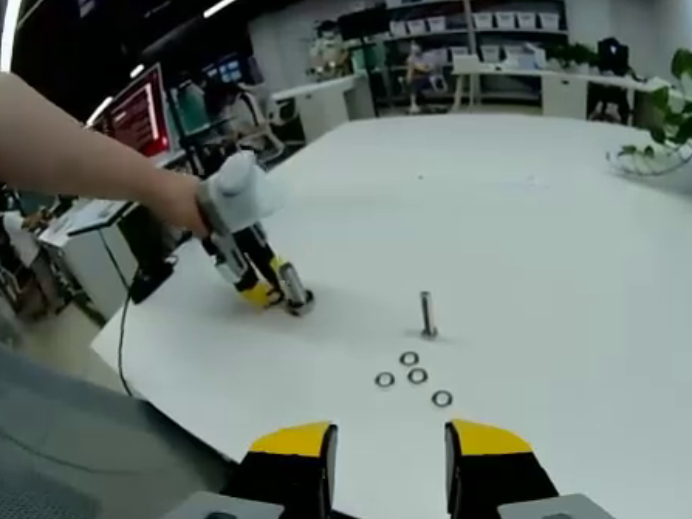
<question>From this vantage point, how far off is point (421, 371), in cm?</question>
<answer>29.6</answer>
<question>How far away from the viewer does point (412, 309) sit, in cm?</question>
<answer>36.7</answer>
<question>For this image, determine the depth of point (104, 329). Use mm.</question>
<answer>518</answer>
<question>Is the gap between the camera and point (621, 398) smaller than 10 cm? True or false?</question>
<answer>False.</answer>
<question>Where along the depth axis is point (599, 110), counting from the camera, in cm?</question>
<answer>260.2</answer>
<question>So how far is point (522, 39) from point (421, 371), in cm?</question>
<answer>534.3</answer>
